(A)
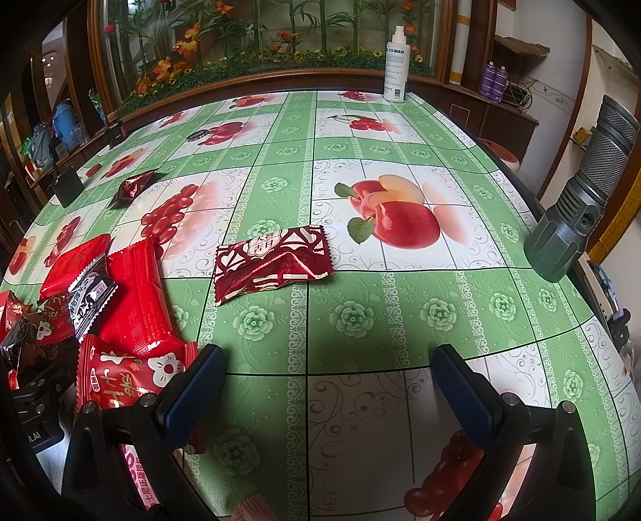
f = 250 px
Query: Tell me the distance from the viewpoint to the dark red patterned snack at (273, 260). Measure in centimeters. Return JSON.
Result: {"answer_cm": 12.6}
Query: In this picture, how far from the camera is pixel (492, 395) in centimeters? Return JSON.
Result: {"answer_cm": 6.0}
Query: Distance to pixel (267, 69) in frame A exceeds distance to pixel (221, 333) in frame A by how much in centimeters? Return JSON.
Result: {"answer_cm": 78.8}
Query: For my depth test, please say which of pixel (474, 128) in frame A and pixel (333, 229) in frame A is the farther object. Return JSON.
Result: {"answer": "pixel (474, 128) in frame A"}
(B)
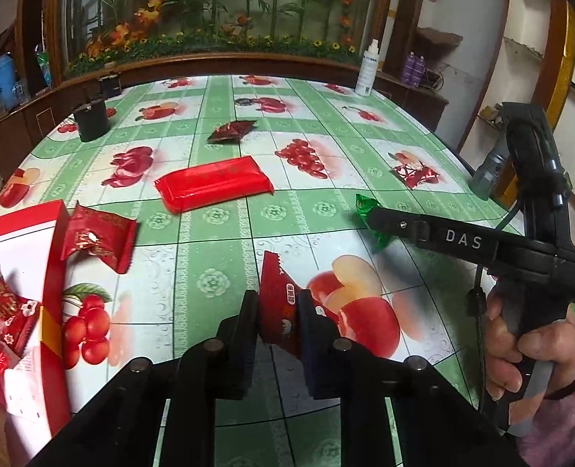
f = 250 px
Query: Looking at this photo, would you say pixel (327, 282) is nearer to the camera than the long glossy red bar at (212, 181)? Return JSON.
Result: {"answer": true}
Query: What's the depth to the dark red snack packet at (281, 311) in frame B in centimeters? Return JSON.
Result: {"answer_cm": 10.7}
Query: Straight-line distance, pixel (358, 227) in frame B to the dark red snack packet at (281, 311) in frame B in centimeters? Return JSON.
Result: {"answer_cm": 14.5}
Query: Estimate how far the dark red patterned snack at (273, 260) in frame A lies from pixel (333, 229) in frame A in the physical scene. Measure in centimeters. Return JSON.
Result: {"answer_cm": 5.5}
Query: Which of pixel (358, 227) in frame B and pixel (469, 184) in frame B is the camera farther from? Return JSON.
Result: {"answer": "pixel (469, 184) in frame B"}
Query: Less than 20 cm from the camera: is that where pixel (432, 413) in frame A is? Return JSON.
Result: {"answer": true}
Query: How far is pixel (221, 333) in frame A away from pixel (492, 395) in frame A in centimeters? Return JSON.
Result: {"answer_cm": 12.7}
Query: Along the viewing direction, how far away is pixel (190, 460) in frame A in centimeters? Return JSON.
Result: {"answer_cm": 7.5}
